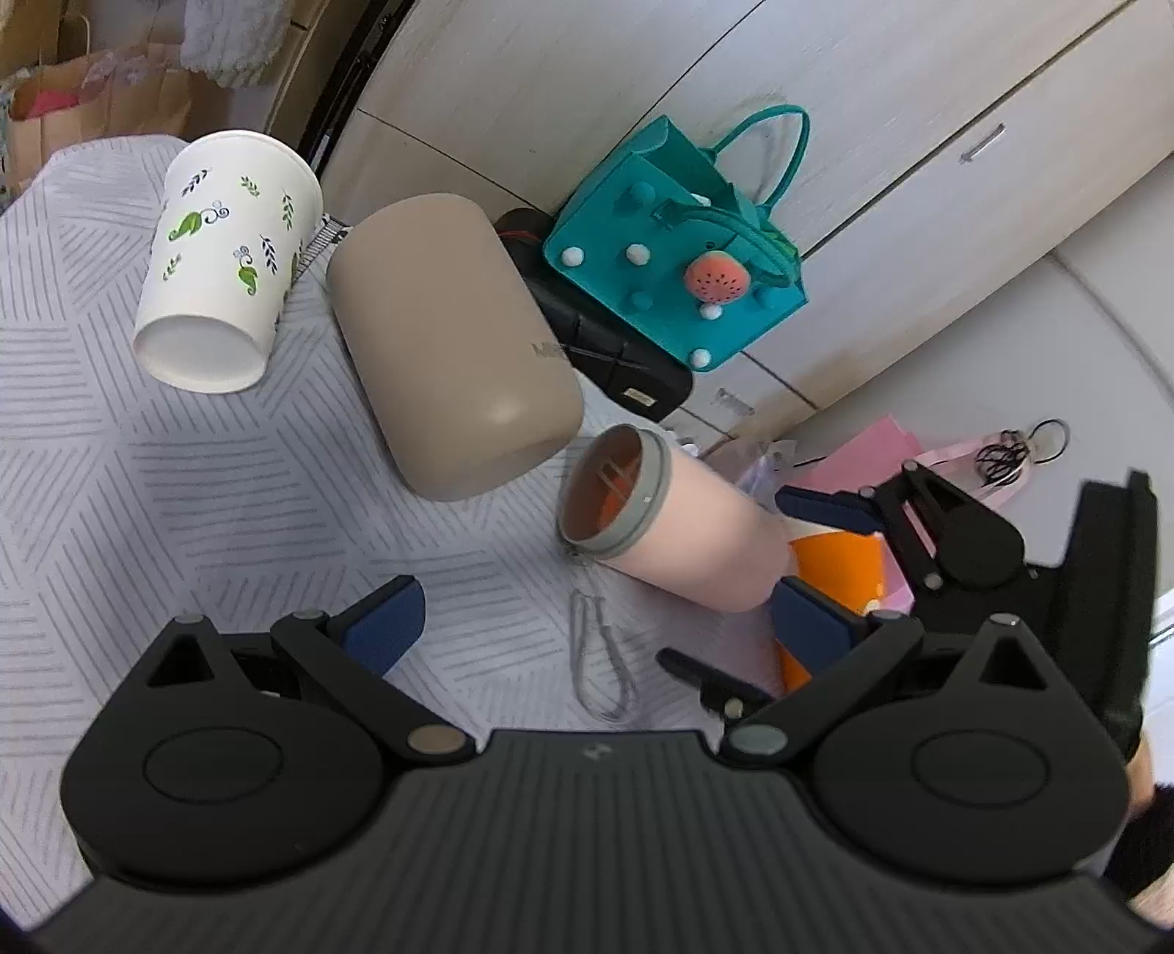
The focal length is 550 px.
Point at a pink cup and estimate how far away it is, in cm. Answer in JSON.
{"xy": [642, 508], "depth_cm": 21.8}
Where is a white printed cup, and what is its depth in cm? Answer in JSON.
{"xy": [242, 200], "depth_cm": 14.3}
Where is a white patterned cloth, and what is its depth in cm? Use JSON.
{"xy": [148, 501], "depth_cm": 13.6}
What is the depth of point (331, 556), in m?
0.175
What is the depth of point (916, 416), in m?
0.925
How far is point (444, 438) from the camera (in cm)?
17.5
